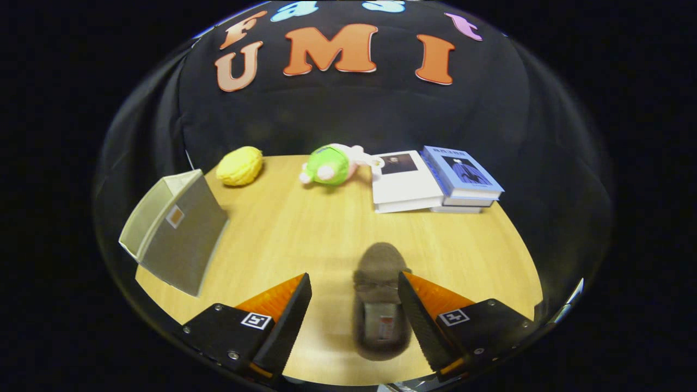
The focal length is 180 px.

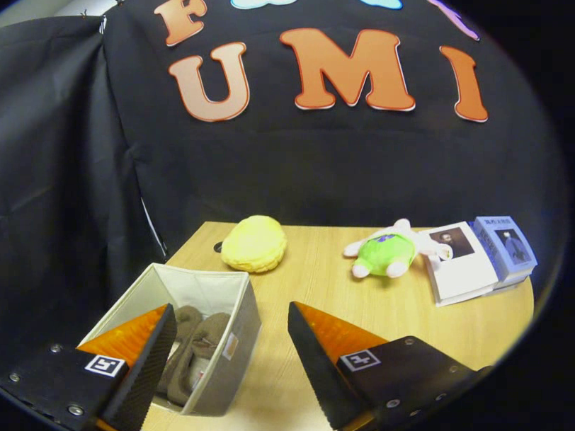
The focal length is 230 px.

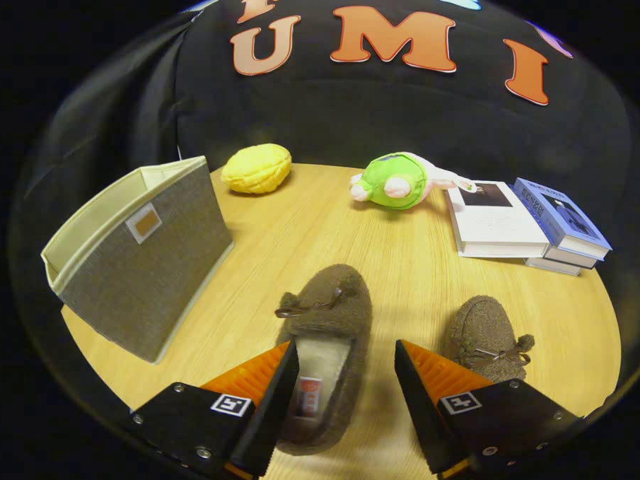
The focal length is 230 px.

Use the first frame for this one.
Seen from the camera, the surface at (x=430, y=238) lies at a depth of 35 cm.
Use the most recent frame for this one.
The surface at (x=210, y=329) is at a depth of 26 cm.
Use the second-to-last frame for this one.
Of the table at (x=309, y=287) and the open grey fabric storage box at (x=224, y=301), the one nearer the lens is the open grey fabric storage box.
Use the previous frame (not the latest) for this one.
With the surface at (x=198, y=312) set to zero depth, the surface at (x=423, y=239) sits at 6 cm.
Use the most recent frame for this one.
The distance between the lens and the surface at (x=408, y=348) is 12 cm.
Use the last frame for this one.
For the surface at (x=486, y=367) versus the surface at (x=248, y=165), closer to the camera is the surface at (x=486, y=367).
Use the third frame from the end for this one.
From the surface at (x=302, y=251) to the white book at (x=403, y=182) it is 30 cm.
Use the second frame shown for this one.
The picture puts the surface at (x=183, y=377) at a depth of 28 cm.
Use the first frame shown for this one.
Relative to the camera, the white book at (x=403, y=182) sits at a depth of 43 cm.
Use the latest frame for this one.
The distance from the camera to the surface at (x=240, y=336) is 25 cm.
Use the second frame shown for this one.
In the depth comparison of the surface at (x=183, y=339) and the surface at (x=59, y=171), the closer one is the surface at (x=183, y=339).
